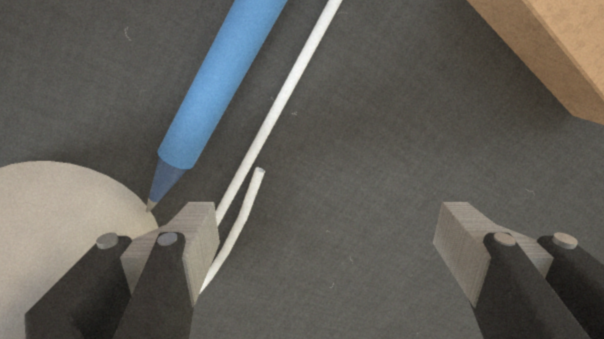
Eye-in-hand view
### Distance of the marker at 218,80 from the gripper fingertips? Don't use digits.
Six centimetres

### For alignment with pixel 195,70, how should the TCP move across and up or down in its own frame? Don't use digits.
Five centimetres to the left / five centimetres up

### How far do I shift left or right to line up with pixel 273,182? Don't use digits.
Two centimetres to the left

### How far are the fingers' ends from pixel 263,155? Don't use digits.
Five centimetres

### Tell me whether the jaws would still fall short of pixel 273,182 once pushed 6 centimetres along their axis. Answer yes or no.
No

